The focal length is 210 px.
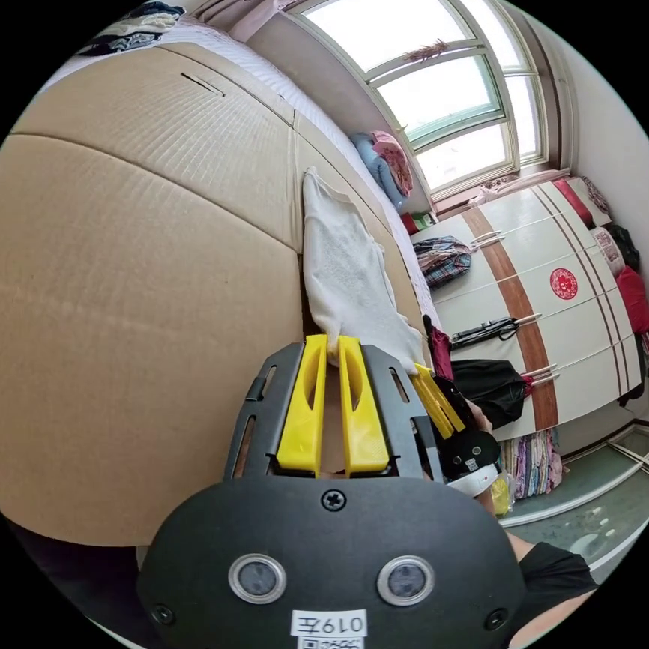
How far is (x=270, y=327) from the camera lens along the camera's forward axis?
0.202 m

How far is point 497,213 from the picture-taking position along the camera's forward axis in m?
2.115

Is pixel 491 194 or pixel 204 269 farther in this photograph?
pixel 491 194

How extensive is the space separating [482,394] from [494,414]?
24.5cm

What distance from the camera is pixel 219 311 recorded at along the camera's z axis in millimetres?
168

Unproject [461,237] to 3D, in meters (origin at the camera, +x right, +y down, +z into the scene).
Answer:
(1.836, -1.194, 2.375)

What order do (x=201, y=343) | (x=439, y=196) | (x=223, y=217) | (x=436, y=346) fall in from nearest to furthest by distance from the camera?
(x=201, y=343) < (x=223, y=217) < (x=436, y=346) < (x=439, y=196)

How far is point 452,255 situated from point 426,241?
16.66 inches

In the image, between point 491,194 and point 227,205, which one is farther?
point 491,194

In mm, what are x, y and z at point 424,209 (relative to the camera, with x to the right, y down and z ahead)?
(1527, -1791, 2783)

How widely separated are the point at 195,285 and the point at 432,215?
11.676ft

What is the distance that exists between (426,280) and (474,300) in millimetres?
638

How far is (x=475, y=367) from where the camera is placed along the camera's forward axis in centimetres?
182.4

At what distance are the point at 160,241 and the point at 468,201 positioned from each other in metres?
3.883

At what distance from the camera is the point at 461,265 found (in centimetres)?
218.7

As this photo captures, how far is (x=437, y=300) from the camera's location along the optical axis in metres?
2.427

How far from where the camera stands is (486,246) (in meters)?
2.154

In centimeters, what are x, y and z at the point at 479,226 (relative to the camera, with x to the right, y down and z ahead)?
(209.2, -136.4, 224.8)

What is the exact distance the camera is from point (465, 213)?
2431 mm

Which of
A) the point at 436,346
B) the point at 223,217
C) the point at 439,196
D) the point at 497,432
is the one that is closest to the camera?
the point at 223,217

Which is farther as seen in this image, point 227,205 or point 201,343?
point 227,205

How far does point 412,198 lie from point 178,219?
331.6 cm

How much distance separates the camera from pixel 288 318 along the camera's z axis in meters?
0.228
